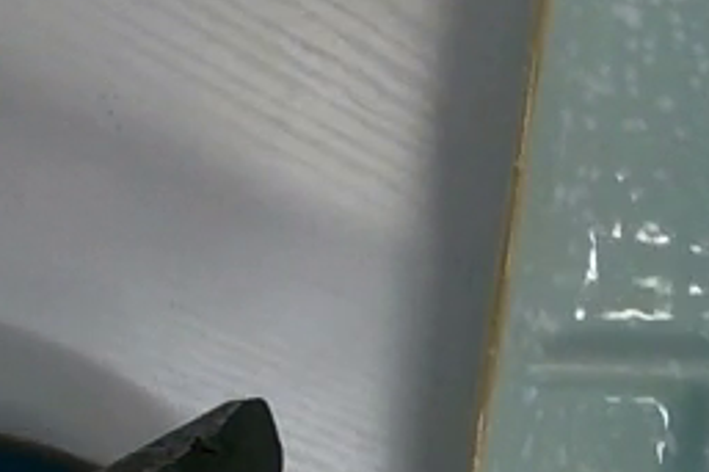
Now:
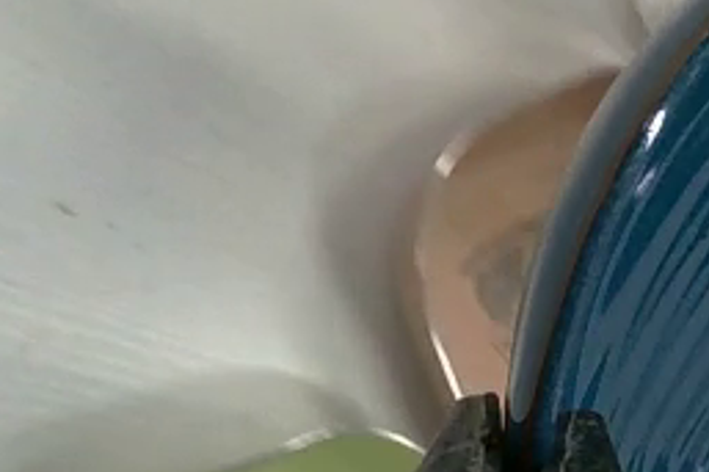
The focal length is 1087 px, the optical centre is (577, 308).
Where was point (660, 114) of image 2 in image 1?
moved
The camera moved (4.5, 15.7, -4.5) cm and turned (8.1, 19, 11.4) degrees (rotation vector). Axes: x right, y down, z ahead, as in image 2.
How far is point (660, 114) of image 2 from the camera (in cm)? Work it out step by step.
Match in image 1: it moved, so can't triangulate
Depth ≈ 11.4 cm
